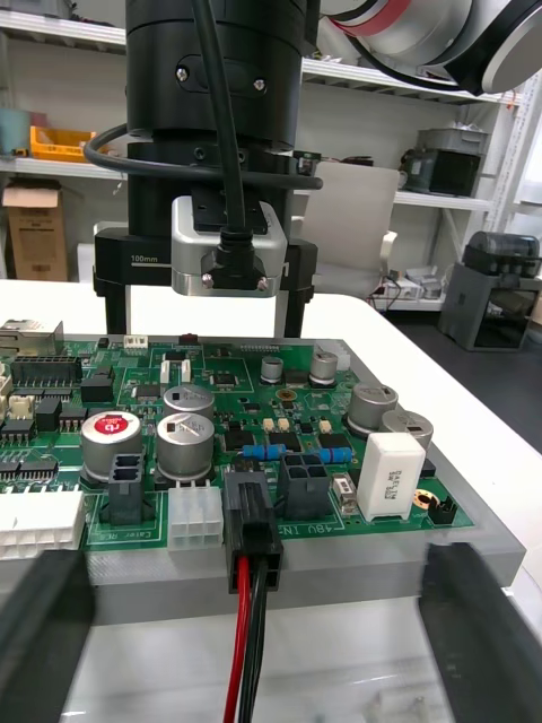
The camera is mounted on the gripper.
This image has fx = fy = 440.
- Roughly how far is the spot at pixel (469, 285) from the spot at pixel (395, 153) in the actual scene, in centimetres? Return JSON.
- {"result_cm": 100.5}
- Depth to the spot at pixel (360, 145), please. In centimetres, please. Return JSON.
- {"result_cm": 282.8}
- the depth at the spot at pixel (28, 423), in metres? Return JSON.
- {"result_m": 0.159}
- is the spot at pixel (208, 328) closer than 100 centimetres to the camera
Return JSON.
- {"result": true}
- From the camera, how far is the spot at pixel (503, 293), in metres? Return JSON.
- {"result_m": 2.617}
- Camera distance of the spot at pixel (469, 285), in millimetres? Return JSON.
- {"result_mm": 2694}
